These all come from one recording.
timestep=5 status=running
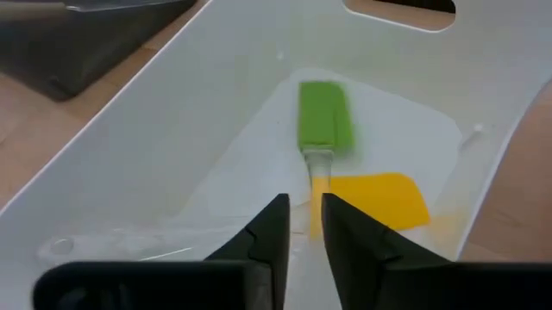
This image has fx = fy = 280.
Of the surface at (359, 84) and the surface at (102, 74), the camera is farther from the surface at (102, 74).
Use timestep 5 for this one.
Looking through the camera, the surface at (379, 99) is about 18.2 centimetres away.
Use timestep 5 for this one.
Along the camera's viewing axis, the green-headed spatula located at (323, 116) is 16.9 centimetres out.
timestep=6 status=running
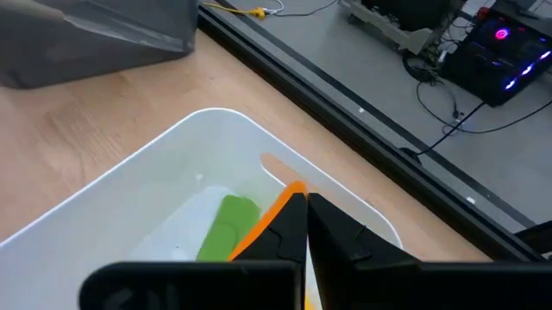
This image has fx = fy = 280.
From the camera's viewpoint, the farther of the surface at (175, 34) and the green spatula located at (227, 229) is the surface at (175, 34).
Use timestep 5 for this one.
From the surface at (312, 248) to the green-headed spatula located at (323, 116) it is 7.6 centimetres.
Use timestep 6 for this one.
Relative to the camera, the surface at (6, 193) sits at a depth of 19.2 centimetres.
